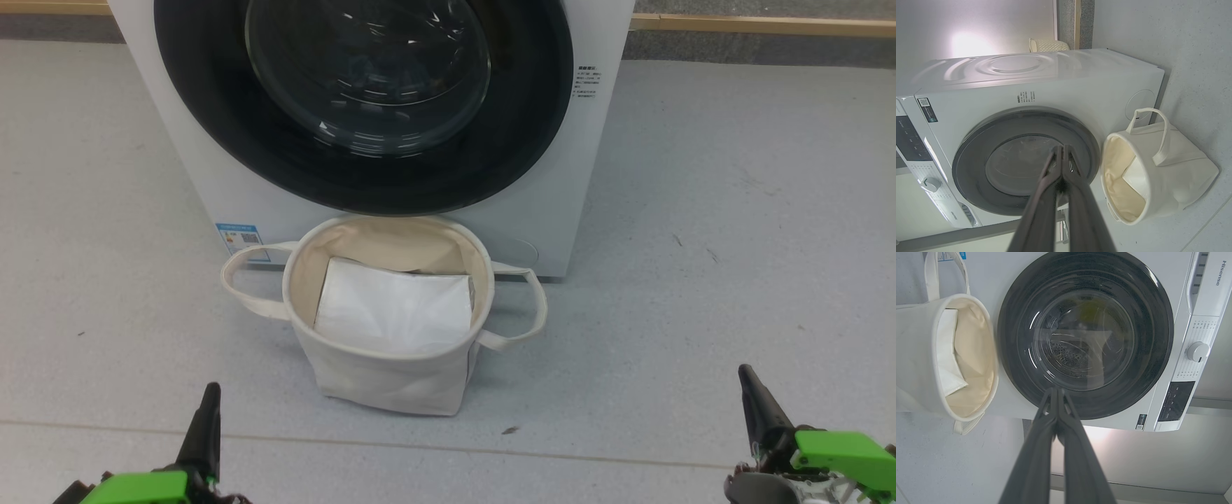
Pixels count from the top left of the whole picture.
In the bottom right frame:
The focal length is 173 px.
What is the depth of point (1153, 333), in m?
0.452
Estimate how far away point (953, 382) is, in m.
0.522
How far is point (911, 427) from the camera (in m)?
0.488
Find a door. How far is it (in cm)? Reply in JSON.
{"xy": [1083, 273], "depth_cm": 42.4}
